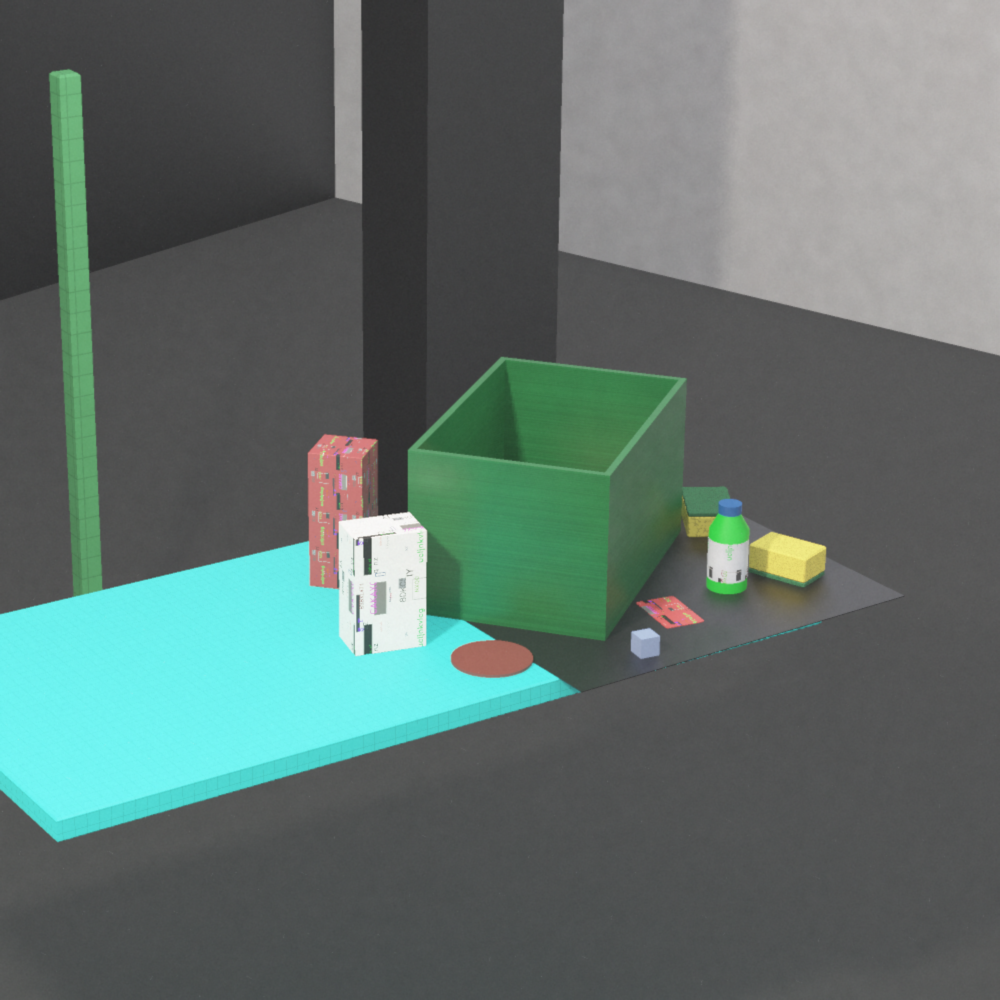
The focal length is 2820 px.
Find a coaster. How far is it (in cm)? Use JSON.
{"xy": [491, 659], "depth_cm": 344.3}
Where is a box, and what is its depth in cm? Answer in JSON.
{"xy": [338, 498], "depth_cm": 360.0}
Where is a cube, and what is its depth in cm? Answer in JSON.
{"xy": [645, 643], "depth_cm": 345.5}
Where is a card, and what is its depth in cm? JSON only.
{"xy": [670, 612], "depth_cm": 358.9}
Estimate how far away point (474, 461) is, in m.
3.48
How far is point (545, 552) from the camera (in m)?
3.49
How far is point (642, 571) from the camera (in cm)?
365.5
